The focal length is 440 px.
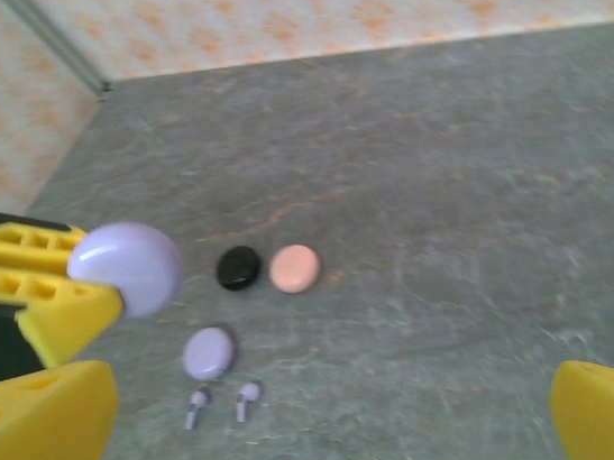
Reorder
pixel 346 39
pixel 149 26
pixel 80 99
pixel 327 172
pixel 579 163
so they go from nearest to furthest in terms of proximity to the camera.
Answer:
pixel 579 163
pixel 327 172
pixel 346 39
pixel 149 26
pixel 80 99

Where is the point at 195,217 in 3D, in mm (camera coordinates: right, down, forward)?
(-136, -16, 548)

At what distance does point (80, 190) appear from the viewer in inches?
26.71

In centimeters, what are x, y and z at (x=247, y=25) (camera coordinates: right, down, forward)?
(-9.0, -31.0, 65.8)

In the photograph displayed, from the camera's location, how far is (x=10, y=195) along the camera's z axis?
76.5 centimetres

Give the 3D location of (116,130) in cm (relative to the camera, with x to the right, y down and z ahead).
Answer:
(-31.4, -16.4, 73.3)

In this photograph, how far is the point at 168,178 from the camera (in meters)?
0.610

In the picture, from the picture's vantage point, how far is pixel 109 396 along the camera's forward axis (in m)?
0.096

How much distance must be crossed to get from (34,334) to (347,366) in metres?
0.257

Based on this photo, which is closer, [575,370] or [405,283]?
[575,370]

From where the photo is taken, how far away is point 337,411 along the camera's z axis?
1.186 feet

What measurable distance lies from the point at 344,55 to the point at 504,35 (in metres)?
0.213

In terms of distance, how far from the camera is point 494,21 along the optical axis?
532 mm

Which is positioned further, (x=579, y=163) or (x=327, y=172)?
(x=327, y=172)

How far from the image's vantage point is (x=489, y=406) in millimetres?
320

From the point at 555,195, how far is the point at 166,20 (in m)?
0.628

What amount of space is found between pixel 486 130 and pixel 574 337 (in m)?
0.227

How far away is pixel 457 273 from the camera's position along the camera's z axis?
0.382 meters

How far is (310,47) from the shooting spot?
65.7 centimetres

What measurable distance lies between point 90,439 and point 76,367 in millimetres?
15

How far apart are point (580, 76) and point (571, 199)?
158 millimetres

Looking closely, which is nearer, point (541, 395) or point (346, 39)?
point (541, 395)

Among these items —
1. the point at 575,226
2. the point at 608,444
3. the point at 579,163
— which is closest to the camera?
the point at 608,444
